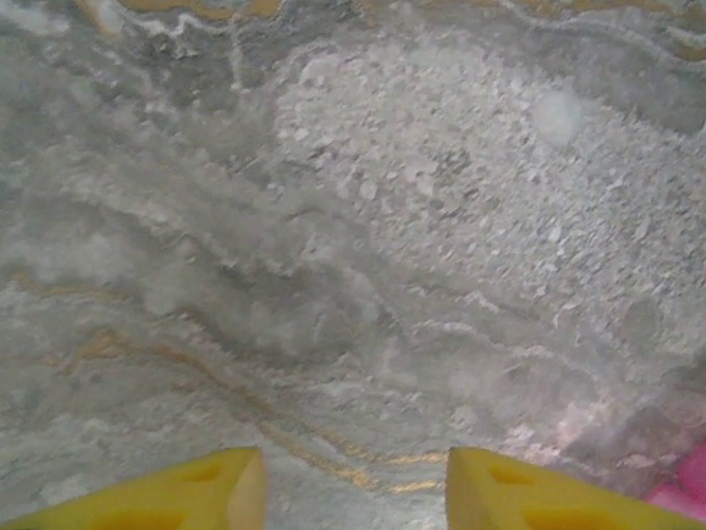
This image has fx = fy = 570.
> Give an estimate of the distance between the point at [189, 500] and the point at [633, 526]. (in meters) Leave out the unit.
0.056
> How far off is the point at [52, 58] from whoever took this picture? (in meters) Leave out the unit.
0.113
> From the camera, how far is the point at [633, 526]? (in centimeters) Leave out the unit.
6.9
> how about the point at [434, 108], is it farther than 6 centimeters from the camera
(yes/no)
Yes.
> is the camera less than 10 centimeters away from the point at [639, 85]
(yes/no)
No.
